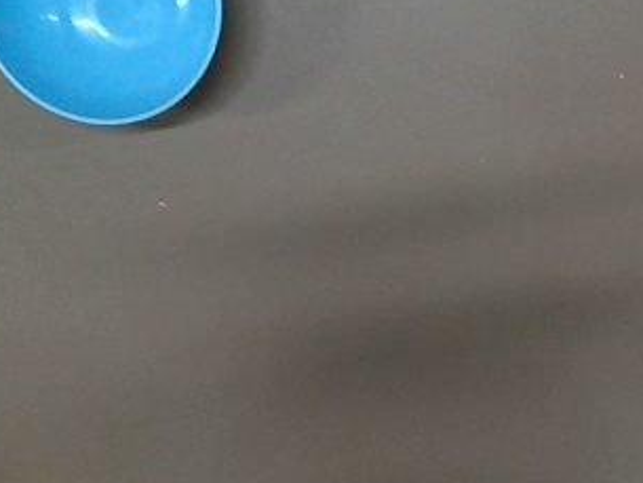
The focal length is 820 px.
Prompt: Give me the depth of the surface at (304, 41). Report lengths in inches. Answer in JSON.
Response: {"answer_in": 20.2}

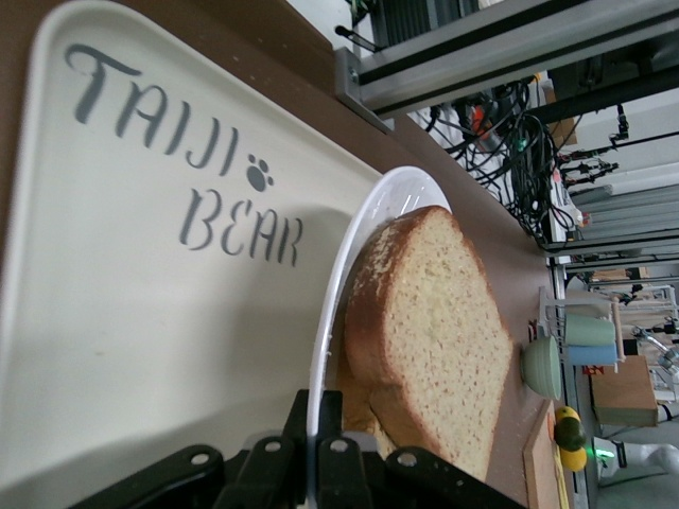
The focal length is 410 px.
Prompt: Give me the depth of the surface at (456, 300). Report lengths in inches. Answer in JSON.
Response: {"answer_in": 8.3}

